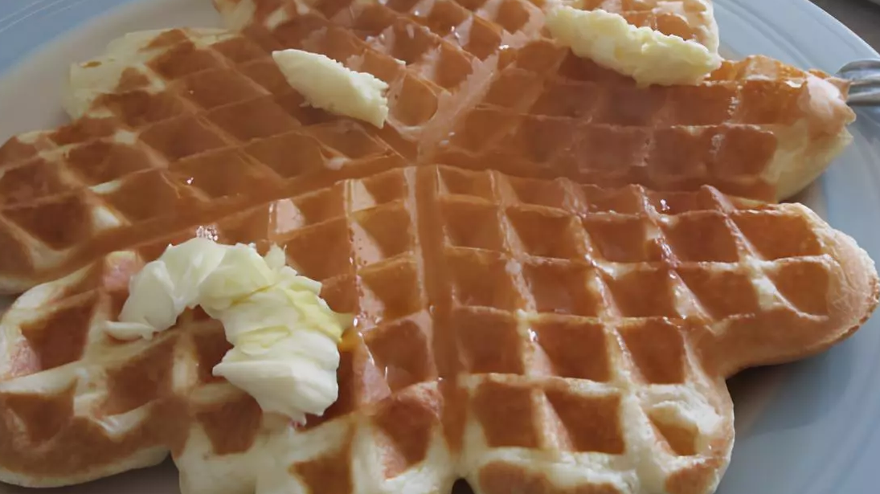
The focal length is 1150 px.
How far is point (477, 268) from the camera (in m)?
0.245
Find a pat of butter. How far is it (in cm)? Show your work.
Position in the image: (249, 317)
Endpoints: (146, 266), (336, 371)
Size in pixels = sqrt((336 - 146)^2 + (371 - 266)^2) = 217 px
Real size: about 4.2 cm
Depth = focal length * real size / size in pixels = 1150 * 4.2 / 217 = 22.3 cm
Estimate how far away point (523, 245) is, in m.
0.253
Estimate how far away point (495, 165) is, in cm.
27.5
